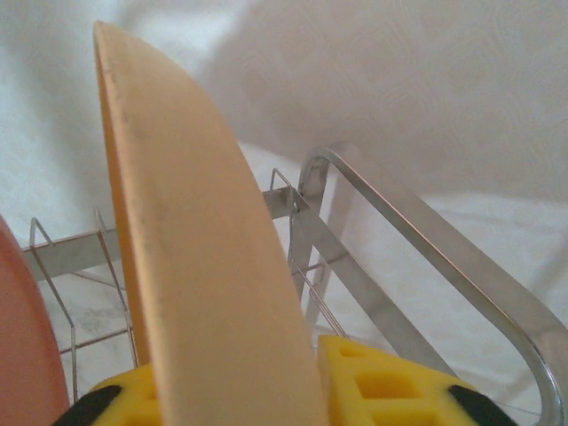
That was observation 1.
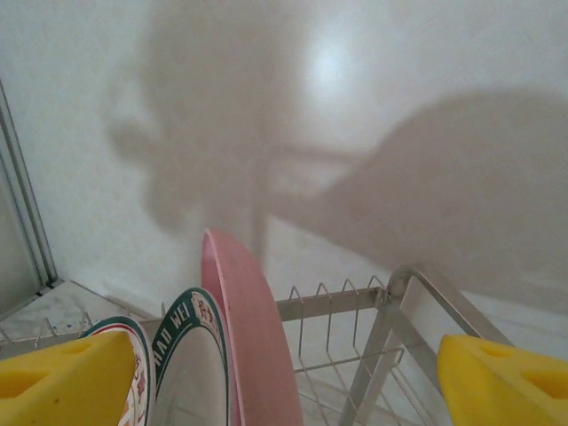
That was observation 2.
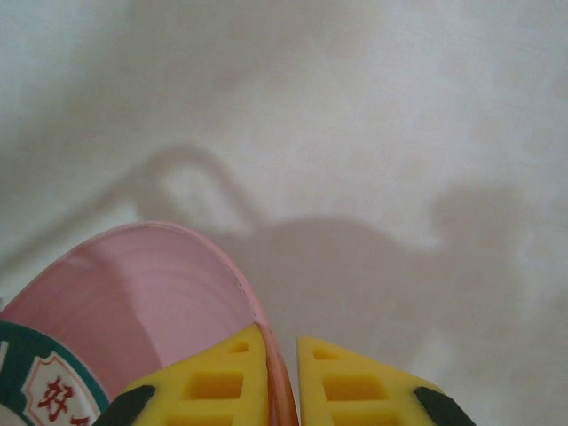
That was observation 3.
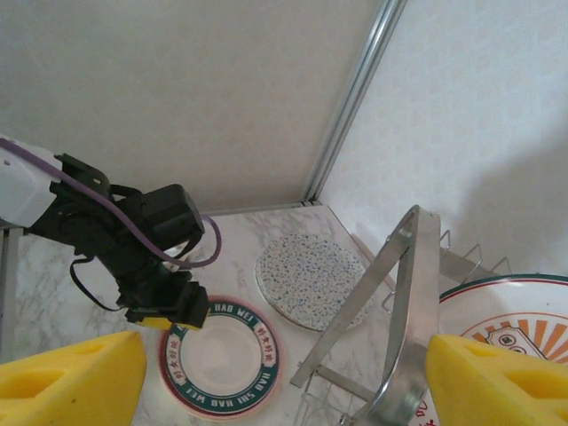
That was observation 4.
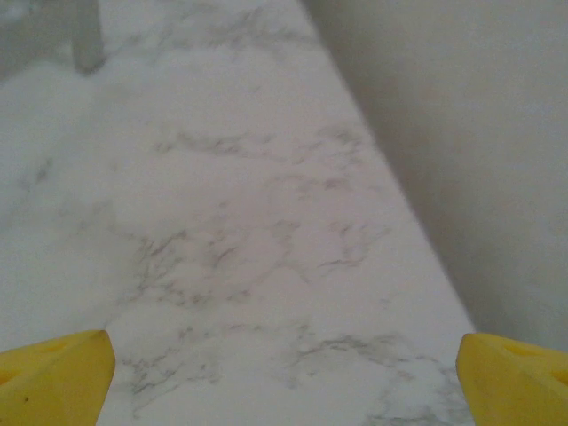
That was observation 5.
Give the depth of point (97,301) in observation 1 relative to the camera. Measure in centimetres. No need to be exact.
58 cm
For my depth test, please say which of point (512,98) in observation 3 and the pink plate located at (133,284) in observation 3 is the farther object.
point (512,98) in observation 3
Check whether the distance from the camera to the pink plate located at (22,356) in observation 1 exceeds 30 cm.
no
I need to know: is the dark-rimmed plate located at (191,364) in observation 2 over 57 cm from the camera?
no
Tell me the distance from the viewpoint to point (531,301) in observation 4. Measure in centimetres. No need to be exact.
28 cm
